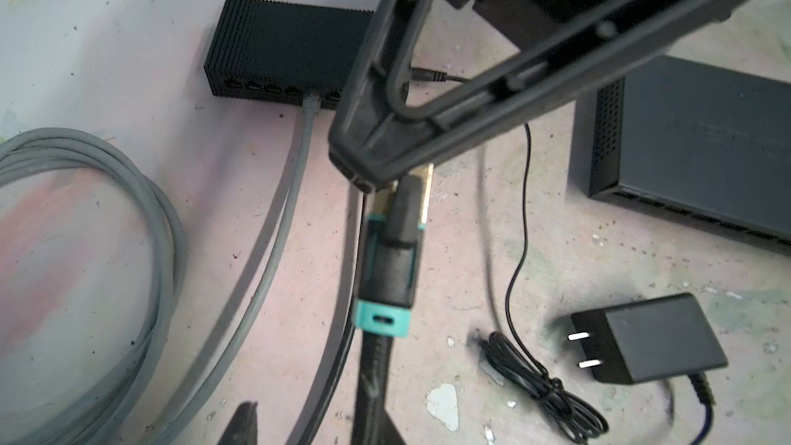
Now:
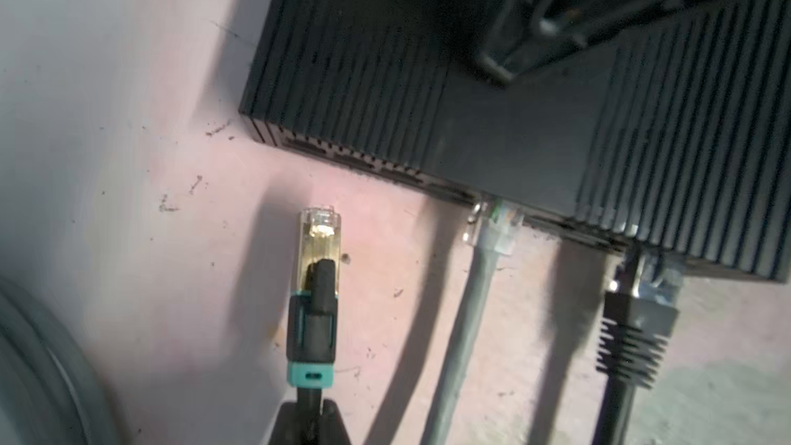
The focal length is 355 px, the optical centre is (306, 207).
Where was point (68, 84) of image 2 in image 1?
[154, 66]
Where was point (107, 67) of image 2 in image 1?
[172, 58]
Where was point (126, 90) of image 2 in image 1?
[181, 65]
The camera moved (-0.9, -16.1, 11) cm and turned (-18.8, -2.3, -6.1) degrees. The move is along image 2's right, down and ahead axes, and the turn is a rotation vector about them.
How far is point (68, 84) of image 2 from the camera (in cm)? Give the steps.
Match in image 1: (154, 66)
Lens distortion: small, but non-square pixels can throw off triangulation
Estimated depth ≈ 12.7 cm
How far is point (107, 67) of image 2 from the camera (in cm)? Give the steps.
Match in image 1: (172, 58)
Lens distortion: small, but non-square pixels can throw off triangulation
Estimated depth ≈ 12.6 cm
